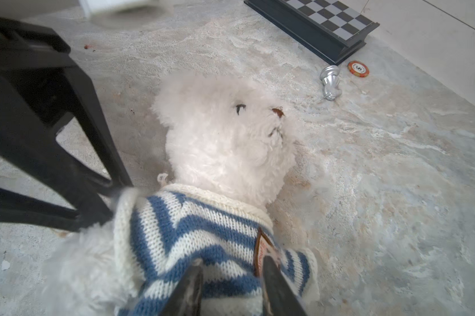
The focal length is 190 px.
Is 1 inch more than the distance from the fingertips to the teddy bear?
no
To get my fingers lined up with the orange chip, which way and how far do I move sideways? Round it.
right: 10 inches
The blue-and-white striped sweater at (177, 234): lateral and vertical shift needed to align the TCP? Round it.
left: 1 inch and up: 0 inches
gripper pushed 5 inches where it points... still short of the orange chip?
yes
